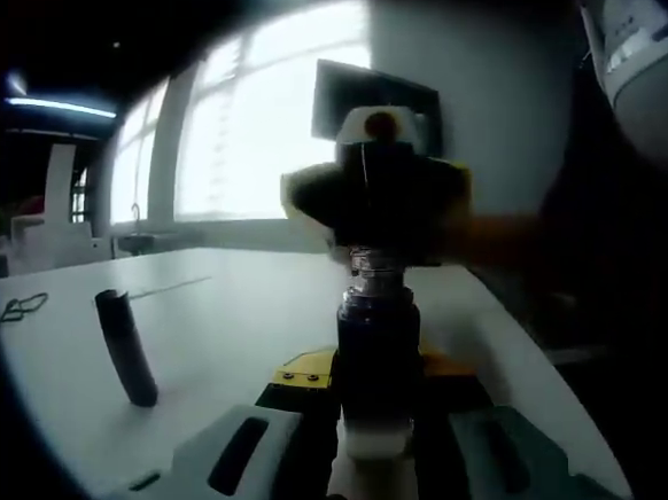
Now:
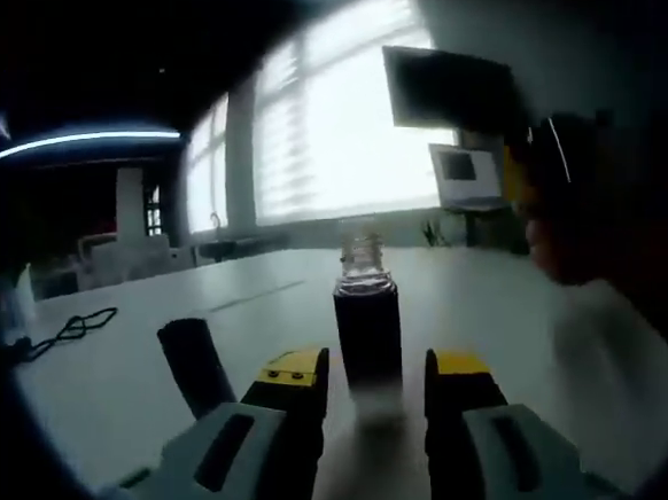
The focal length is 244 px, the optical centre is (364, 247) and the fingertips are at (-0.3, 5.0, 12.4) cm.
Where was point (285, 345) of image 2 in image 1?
[202, 335]
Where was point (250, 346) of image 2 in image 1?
[168, 333]
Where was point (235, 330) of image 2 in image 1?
[154, 318]
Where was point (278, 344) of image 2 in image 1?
[194, 333]
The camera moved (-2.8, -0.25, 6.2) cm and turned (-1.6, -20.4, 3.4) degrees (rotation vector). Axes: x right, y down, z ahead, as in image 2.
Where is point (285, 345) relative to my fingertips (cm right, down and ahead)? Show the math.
Same point in image 1: (202, 335)
Lens distortion: too large to triangulate
Depth: about 23.5 cm
Right of the camera: about -8.5 cm
Down from the camera: about 10.5 cm
Offset = (right, down, depth) - fingertips = (-8.5, 10.5, 23.5) - (-0.3, 5.0, 12.4) = (-8.2, 5.5, 11.1) cm
Between the fingers? no
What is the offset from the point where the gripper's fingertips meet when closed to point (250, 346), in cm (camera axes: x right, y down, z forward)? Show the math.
Same point in image 1: (168, 333)
Lens distortion: too large to triangulate
Depth: about 22.9 cm
Right of the camera: about -12.4 cm
Down from the camera: about 10.8 cm
Offset = (right, down, depth) - fingertips = (-12.4, 10.8, 22.9) - (-0.3, 5.0, 12.4) = (-12.1, 5.8, 10.5) cm
Between the fingers? no
